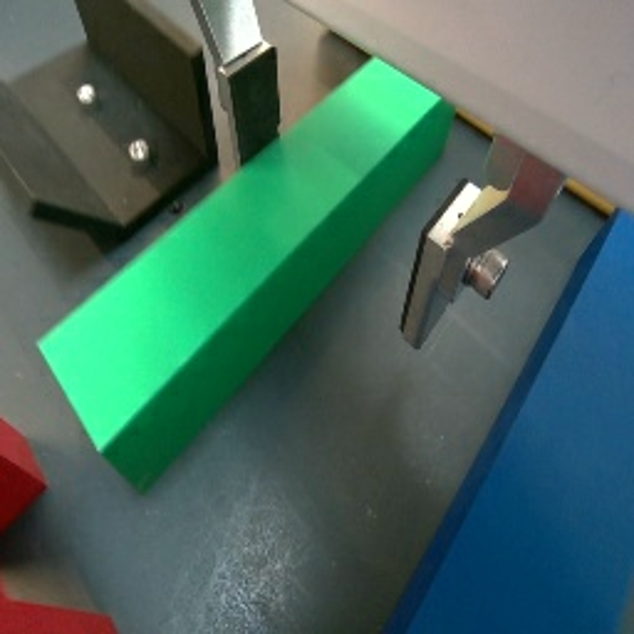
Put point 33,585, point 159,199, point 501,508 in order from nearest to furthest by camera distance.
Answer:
point 501,508
point 33,585
point 159,199

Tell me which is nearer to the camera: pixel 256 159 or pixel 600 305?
pixel 600 305

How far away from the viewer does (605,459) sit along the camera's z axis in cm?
10.9

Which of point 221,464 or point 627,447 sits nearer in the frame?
point 627,447

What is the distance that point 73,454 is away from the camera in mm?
142

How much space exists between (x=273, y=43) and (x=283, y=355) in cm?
17.7

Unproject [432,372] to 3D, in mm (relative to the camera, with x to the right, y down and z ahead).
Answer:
(51, 17, 160)

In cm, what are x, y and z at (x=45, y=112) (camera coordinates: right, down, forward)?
(-14.5, -8.4, 21.0)

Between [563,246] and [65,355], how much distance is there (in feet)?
0.71

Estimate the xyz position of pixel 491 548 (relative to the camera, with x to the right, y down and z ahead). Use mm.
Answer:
(47, 45, 99)

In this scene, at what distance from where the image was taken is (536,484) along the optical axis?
0.348ft

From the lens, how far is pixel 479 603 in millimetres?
94

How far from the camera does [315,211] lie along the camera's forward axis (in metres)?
0.14

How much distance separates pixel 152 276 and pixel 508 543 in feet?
0.40

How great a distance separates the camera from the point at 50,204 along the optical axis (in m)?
0.15

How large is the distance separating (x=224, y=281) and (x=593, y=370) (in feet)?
0.40

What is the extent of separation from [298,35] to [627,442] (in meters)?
0.25

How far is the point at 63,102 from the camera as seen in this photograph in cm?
21.4

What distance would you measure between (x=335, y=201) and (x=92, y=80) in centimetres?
17.1

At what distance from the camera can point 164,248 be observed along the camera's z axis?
136 mm

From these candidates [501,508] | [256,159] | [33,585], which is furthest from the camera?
[256,159]

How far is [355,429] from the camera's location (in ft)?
0.49

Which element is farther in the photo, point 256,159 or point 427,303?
point 256,159
